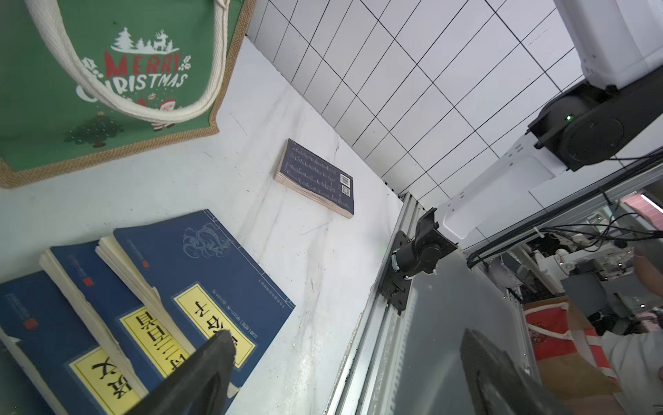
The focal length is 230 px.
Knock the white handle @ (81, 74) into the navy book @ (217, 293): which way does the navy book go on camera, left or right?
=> right
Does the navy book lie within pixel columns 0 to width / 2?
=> yes
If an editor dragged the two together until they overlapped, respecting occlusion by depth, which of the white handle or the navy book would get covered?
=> the navy book
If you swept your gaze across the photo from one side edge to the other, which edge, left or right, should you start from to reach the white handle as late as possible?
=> right
